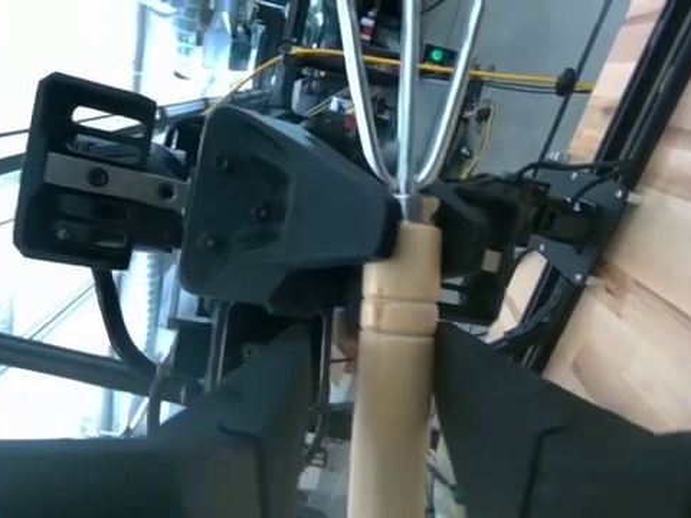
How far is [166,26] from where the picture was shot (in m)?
4.16

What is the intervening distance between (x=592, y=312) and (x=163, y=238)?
545mm

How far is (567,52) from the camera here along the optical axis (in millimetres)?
2594

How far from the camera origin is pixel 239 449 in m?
0.05

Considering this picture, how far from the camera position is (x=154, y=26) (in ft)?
13.31

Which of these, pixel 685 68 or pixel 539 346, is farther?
pixel 539 346

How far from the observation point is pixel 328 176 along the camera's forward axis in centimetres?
10.6

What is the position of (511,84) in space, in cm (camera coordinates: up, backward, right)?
(43.4, -117.2, 41.2)

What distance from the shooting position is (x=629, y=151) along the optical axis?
55.0cm

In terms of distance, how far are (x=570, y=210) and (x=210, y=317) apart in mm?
509

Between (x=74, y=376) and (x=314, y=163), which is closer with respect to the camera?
(x=314, y=163)

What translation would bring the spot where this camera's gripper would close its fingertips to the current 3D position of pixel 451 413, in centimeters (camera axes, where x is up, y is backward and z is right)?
(-1.1, 1.8, 1.5)

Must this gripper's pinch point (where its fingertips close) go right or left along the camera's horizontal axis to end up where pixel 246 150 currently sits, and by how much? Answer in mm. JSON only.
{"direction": "left", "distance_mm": 35}

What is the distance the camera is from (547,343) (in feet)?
2.04

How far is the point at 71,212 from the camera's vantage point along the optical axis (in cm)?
15.4

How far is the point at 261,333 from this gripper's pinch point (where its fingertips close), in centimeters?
8.7

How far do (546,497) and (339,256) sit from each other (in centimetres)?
5.9

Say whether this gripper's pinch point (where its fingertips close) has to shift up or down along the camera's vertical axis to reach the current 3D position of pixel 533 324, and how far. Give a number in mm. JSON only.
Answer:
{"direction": "down", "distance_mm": 67}

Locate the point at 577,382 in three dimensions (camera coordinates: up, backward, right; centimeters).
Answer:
(-14.7, -56.2, 27.6)

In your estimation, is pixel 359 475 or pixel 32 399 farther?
pixel 32 399

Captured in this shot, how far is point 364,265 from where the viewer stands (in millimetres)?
102

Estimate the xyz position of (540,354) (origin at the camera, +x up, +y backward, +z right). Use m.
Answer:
(-0.128, -0.628, 0.259)

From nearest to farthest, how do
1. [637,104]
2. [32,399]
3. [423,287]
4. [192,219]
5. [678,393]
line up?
1. [423,287]
2. [192,219]
3. [678,393]
4. [637,104]
5. [32,399]

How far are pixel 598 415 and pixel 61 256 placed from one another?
15.4cm

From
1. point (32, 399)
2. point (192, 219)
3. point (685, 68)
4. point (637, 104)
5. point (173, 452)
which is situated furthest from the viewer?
point (32, 399)

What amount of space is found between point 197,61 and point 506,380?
16.735 feet

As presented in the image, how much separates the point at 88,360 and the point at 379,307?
66.0 cm
